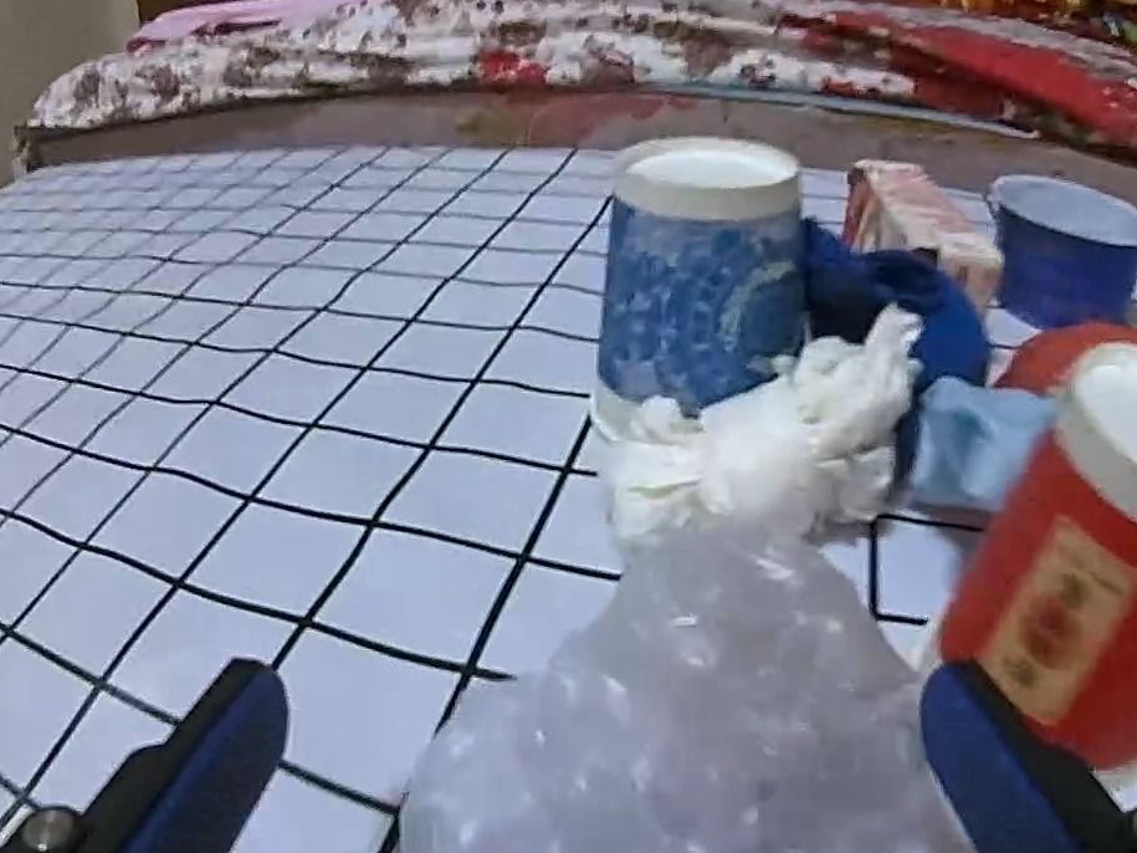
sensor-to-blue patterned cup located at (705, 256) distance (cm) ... 20.1
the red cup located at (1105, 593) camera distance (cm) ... 10.6
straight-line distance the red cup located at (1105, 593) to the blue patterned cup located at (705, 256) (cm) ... 13.4
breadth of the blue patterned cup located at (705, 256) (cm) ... 5.8
